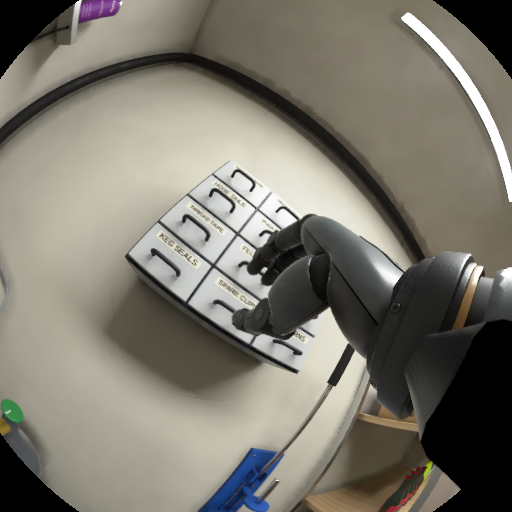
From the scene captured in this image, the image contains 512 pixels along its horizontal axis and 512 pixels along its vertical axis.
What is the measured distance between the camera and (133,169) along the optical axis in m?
0.423

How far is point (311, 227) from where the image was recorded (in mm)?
110

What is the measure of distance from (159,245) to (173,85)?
0.979 metres

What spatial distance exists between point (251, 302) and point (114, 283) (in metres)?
0.308

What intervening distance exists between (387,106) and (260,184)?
936 millimetres

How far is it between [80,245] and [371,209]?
4.327ft

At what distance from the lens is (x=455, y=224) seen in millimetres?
750

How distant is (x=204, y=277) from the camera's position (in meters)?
0.291

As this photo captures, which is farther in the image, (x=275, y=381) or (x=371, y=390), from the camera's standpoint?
(x=371, y=390)

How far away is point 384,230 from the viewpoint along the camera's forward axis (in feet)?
3.167

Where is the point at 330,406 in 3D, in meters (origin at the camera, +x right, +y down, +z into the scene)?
(0.250, 0.504, 0.451)

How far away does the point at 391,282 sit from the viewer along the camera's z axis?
0.054m

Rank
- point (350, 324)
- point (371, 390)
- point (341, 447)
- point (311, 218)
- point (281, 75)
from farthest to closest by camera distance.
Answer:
point (281, 75) → point (371, 390) → point (341, 447) → point (311, 218) → point (350, 324)

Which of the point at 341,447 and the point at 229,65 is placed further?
the point at 229,65

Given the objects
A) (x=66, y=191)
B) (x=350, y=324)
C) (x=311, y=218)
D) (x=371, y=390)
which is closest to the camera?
(x=350, y=324)

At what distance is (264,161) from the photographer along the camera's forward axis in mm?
658

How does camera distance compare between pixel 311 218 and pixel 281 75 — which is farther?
pixel 281 75

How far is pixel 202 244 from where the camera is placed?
0.295m

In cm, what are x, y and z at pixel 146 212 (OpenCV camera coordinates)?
(-27.7, -11.0, 41.1)

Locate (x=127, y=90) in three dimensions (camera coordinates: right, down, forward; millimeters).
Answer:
(-617, -794, 490)

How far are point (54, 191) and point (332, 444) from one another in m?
1.236

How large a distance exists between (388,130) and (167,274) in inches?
46.90

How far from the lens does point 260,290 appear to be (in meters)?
0.314
